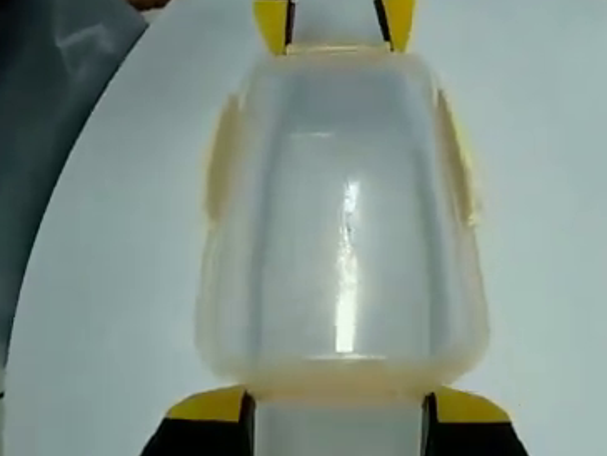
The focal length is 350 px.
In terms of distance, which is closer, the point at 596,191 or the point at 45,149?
the point at 596,191

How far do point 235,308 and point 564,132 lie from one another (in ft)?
0.949

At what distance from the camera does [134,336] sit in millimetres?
198

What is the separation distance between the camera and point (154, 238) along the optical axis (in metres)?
0.228

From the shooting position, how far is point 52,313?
8.28 inches

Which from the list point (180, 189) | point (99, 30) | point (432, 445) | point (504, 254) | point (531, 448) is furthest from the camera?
point (99, 30)

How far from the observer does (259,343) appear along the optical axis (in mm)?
168

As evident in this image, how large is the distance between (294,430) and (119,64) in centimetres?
43.3

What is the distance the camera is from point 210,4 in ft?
1.253

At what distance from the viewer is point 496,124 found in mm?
240

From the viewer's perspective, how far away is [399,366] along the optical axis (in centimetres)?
15.6

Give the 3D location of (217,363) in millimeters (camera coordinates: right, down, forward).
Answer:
(-49, 75, 181)

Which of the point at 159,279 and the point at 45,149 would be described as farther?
the point at 45,149

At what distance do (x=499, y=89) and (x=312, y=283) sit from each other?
0.238 metres

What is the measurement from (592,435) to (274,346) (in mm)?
204

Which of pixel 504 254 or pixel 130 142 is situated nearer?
pixel 504 254

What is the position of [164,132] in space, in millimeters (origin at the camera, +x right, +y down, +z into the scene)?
(-119, -79, 274)

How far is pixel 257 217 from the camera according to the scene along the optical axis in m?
0.205

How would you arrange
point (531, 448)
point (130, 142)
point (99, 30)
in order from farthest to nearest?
point (99, 30)
point (130, 142)
point (531, 448)

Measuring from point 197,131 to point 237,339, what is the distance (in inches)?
6.84

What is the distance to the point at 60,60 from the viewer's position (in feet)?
0.954

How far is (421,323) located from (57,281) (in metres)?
0.256

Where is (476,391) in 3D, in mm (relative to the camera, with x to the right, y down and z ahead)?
(92, 91, 160)
